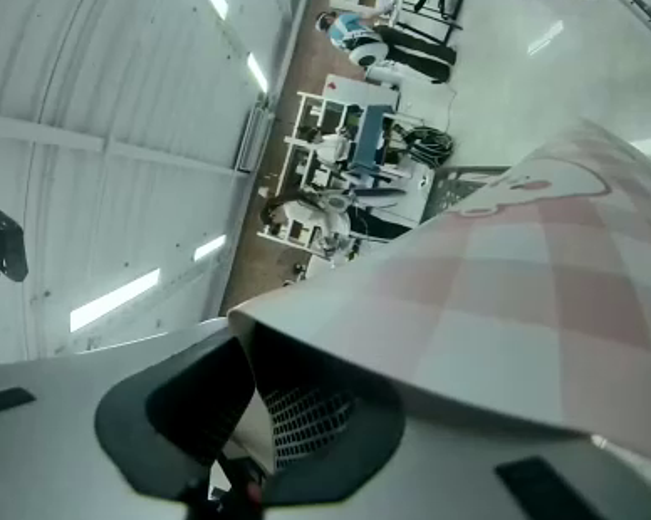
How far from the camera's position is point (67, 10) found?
524mm

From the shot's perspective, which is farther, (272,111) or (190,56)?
(272,111)

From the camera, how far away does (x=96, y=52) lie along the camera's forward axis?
85.5 centimetres

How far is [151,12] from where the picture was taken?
1044mm

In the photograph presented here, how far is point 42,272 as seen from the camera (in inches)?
44.12

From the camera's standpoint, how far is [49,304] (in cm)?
123.1

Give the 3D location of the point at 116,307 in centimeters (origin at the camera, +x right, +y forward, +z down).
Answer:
(-180.9, 183.5, 54.1)

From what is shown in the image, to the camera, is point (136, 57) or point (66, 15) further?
point (136, 57)

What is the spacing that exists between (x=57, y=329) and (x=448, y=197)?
2.688 meters

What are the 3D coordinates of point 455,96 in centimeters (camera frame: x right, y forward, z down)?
(132.2, 207.5, -143.2)

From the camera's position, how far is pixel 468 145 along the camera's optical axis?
185.8 centimetres

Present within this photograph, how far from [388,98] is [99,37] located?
13.608ft

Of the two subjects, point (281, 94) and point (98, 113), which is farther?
point (281, 94)

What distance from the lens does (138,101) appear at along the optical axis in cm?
134.0

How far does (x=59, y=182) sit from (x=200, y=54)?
1.742m

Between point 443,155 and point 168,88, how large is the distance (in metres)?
2.457

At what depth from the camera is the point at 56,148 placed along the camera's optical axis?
92.2 cm
